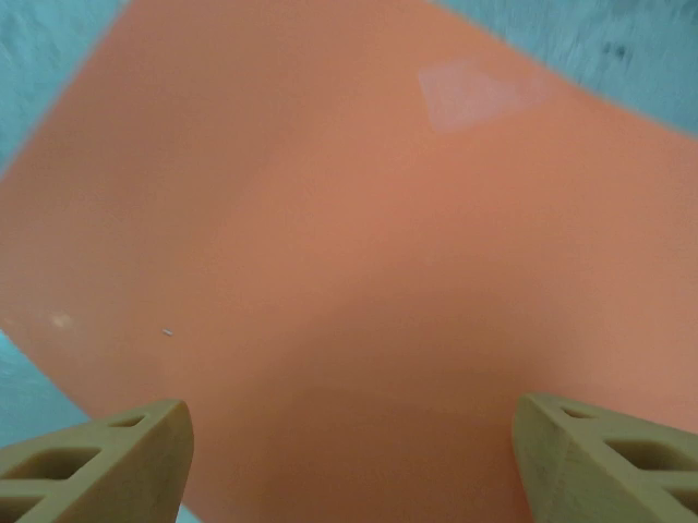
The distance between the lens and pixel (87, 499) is 60 mm.
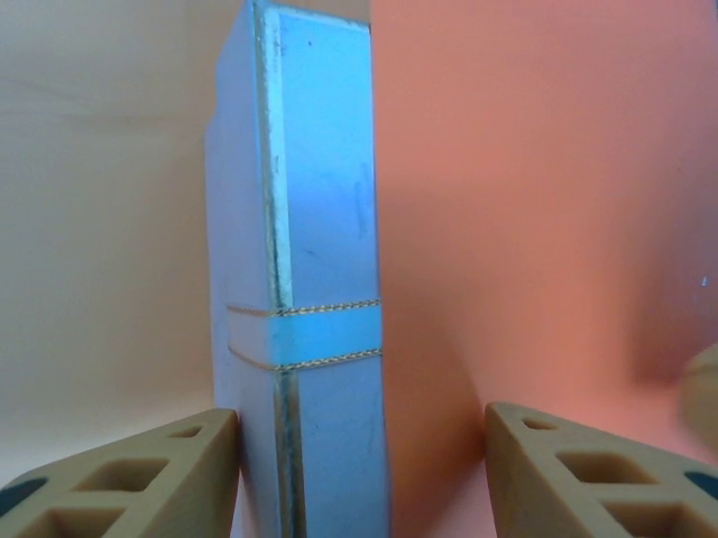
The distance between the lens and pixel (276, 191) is 70 mm.
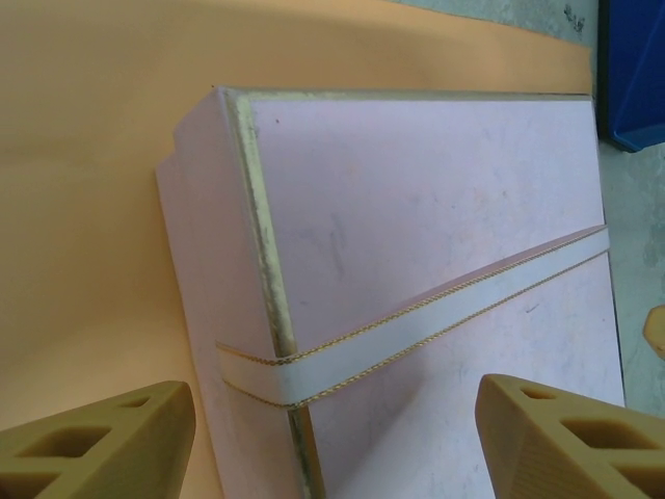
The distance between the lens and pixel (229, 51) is 143 mm.
